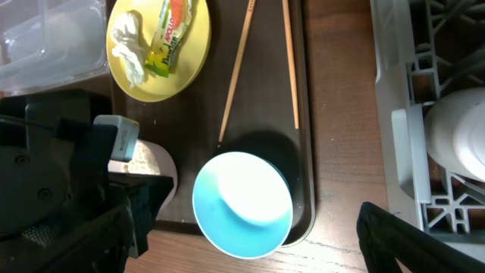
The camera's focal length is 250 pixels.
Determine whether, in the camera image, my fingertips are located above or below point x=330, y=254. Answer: The fingertips appear above point x=330, y=254 in the camera image.
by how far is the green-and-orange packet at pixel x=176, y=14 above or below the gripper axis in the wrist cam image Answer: Nudge it 0.082 m up.
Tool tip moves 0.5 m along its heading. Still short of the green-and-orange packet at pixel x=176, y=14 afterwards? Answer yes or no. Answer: No
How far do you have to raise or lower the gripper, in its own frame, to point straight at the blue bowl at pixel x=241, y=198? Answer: It's 0.133 m down.
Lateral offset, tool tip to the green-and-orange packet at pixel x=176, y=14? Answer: It comes to 0.090 m left.
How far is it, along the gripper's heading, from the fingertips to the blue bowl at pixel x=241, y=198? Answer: Around 0.181 m forward.
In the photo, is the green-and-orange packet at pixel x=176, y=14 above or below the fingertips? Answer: The green-and-orange packet at pixel x=176, y=14 appears above the fingertips in the photo.
